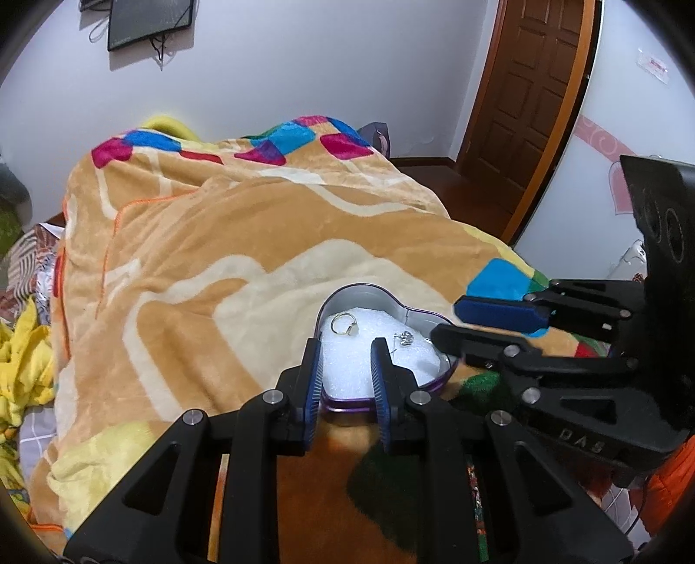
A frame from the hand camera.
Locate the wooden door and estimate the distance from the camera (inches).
(x=526, y=100), 45.5 in
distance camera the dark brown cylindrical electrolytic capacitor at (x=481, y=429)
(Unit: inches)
I can't see the dark brown cylindrical electrolytic capacitor here.
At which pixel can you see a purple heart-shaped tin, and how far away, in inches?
(x=448, y=374), 5.7 in
